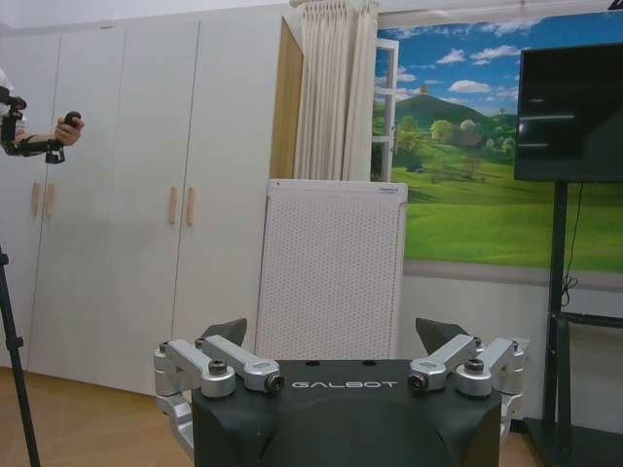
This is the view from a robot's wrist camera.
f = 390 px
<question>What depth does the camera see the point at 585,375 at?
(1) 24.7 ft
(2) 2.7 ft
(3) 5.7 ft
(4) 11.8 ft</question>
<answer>3</answer>
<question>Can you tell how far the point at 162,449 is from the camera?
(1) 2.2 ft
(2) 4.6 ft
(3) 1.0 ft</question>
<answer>2</answer>
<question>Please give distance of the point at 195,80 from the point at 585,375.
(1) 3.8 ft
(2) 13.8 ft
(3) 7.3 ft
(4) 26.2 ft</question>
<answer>3</answer>
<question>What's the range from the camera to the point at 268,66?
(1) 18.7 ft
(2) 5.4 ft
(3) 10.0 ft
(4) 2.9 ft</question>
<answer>2</answer>
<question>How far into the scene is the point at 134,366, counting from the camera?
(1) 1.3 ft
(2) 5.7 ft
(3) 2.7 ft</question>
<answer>2</answer>
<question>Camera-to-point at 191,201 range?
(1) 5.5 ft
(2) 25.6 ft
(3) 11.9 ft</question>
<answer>1</answer>
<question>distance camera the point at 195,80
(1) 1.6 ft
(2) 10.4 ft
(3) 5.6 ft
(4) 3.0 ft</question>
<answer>3</answer>
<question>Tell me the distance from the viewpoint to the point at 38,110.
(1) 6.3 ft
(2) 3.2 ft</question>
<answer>1</answer>
